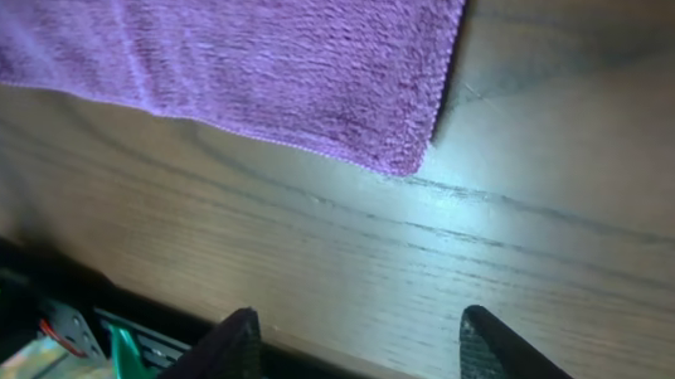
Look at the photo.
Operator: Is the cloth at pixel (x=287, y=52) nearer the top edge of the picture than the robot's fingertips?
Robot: yes
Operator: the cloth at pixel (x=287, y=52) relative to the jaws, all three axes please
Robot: 2.7cm left, then 5.3cm up, then 9.4cm forward
